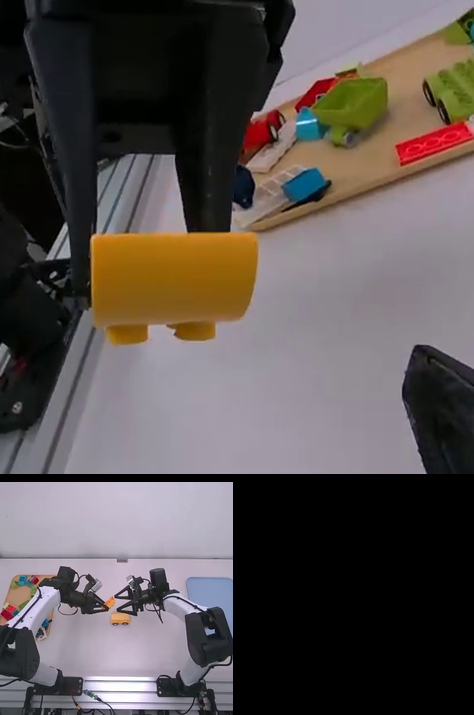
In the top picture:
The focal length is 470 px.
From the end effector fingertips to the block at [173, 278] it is 2.3 cm.
